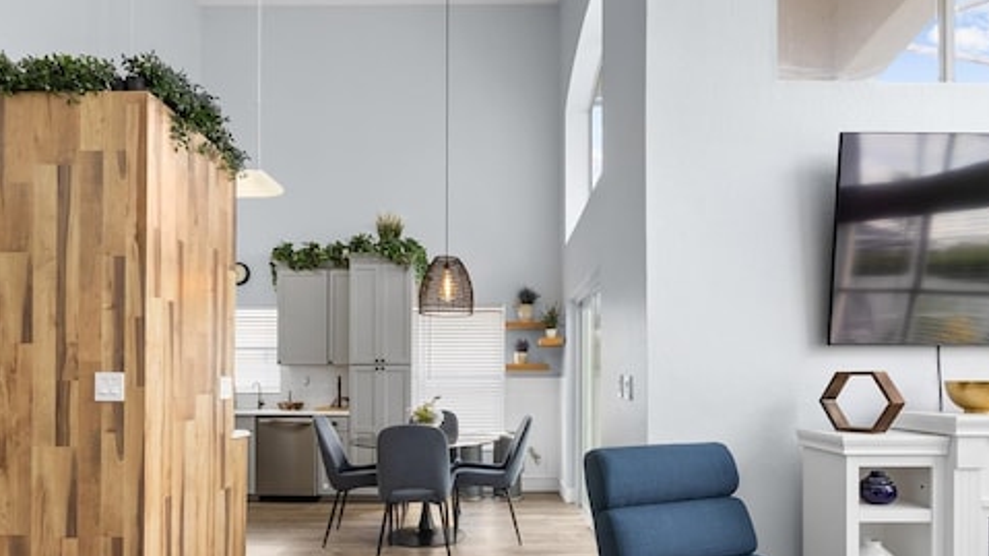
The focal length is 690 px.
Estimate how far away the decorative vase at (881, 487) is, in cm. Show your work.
Opposite edges: (859, 488), (898, 488)
Real size ≈ 14.3 cm
Size in pixels = 898 − 859 = 39 px
Distance = focal length × real size ÷ size in pixels = 690 × 14.3 ÷ 39 = 253.0 cm
